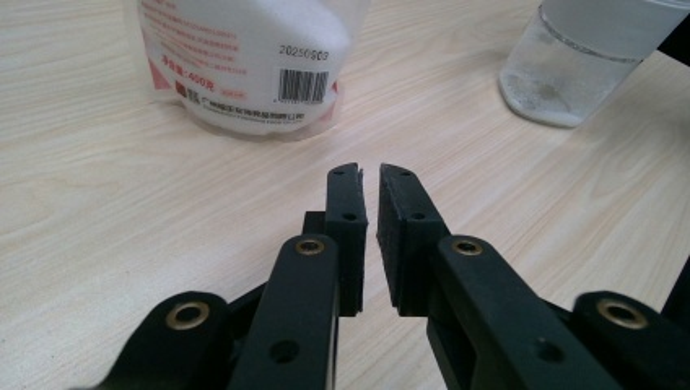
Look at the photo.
Input: How far away does the jar located at (570, 65) sit from the point where this was shot, in inches? Reply in plain English.
Output: Maybe 9.7 in.
Input: Which is farther away in this picture, the surface at (49, 329) or the surface at (178, 90)? Reply in plain English.
Output: the surface at (178, 90)
Input: How much deeper does the surface at (288, 153) sit in the image than the surface at (269, 223), in inches? Reply in plain English.
Output: I'd say 1.3 in.
Input: how far away is the jar located at (570, 65) from the surface at (290, 21)
In inches, please. Reply in plain English.
Output: It's about 8.0 in.
Input: What's the camera depth reading for the surface at (541, 30), in inches? Reply in plain English.
Output: I'd say 10.0 in.
